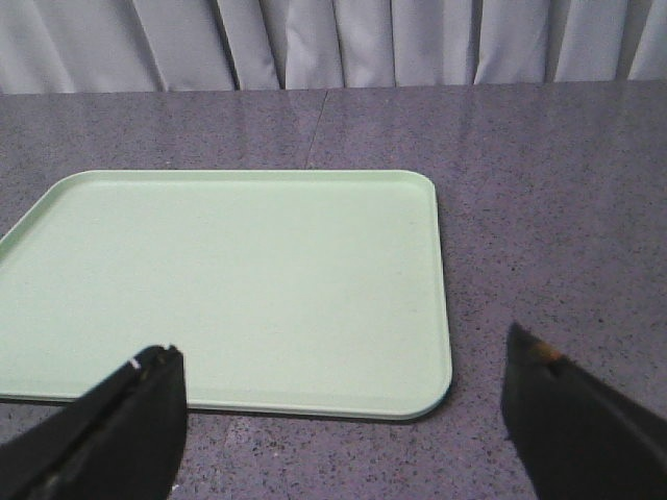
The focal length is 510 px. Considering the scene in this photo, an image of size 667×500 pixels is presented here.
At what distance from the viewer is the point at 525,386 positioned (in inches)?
4.02

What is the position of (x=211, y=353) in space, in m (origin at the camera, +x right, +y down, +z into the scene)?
(-0.080, 0.078, 0.348)

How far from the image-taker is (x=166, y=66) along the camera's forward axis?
712 millimetres

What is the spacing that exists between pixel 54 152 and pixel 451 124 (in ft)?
1.506

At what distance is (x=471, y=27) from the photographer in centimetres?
64.4

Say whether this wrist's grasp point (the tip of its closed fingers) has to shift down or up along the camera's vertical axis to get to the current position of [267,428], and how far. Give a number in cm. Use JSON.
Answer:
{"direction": "down", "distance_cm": 8.0}

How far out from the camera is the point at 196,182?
514 mm

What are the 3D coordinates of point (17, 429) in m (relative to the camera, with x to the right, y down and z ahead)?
(-0.191, 0.117, 0.316)

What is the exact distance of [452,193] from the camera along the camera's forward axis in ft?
1.581

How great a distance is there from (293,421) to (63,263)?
252 mm

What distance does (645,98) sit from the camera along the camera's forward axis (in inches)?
24.02

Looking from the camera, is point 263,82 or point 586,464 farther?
point 263,82

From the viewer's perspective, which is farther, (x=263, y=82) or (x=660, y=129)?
(x=263, y=82)

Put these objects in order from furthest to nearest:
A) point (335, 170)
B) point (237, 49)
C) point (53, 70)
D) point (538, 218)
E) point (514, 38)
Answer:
point (53, 70) > point (237, 49) > point (514, 38) > point (335, 170) > point (538, 218)

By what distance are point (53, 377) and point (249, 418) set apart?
13.8 centimetres

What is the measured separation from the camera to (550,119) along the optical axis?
0.586 m

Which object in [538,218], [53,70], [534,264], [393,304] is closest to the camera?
[393,304]

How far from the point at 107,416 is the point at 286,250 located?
0.342 meters

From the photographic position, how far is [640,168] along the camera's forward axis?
494mm

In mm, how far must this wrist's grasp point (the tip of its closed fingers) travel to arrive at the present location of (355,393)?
209

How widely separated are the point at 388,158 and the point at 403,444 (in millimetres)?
319

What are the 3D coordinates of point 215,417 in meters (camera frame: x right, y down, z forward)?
(-0.070, 0.109, 0.312)

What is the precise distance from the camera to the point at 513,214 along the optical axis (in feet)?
1.481

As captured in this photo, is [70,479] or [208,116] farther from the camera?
[208,116]

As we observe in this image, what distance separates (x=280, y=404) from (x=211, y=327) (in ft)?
0.291

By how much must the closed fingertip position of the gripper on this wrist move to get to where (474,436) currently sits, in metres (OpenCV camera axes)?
(0.079, 0.080, 0.175)

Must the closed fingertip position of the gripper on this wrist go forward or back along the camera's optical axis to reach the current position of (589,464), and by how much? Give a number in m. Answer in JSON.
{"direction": "back", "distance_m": 0.036}
